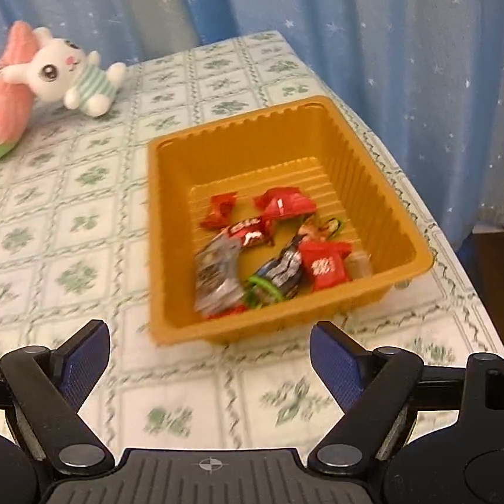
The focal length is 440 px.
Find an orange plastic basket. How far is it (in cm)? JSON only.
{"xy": [300, 144], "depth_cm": 49.2}
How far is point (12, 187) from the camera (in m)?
0.615
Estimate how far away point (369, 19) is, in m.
0.804
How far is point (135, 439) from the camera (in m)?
0.311
